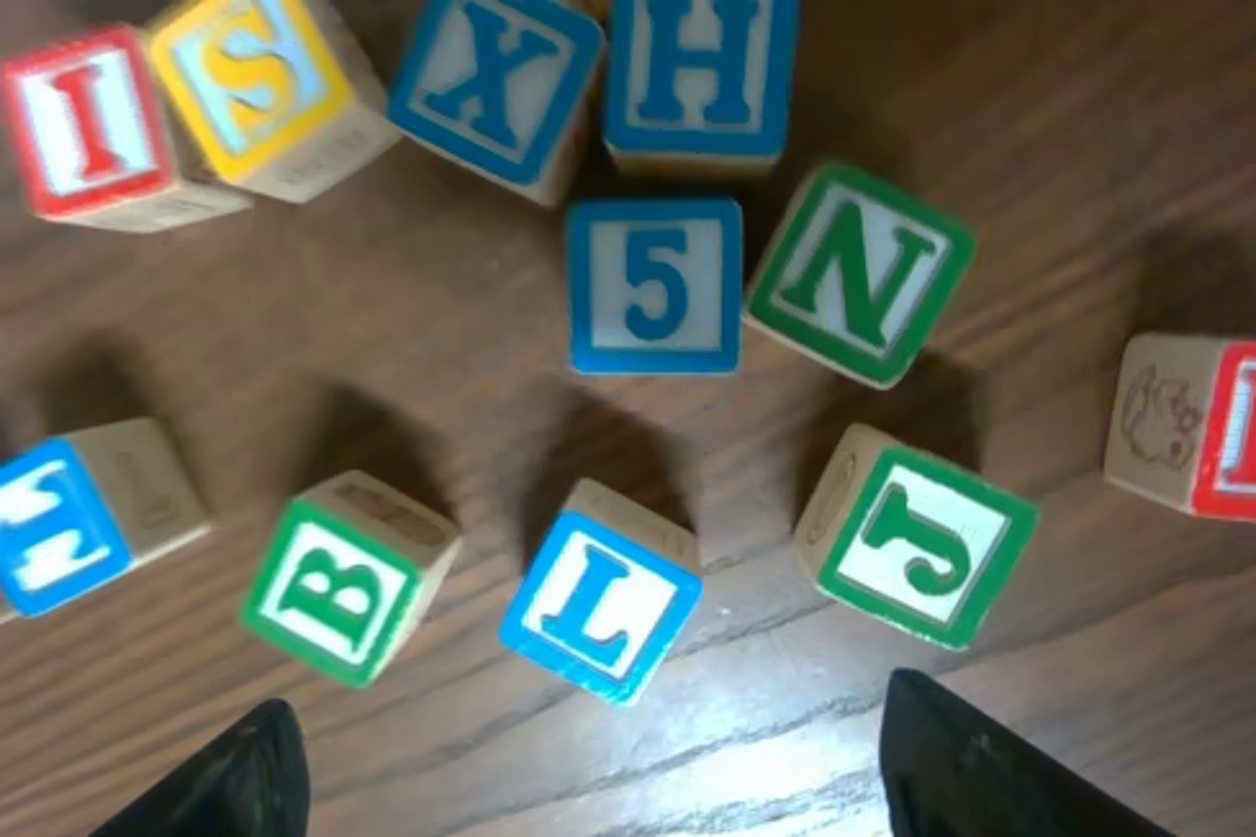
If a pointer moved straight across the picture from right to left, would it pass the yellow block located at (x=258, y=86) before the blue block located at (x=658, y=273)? no
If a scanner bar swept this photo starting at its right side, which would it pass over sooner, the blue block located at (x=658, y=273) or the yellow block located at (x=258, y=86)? the blue block
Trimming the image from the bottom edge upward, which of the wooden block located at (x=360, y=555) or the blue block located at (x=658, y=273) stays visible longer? the blue block
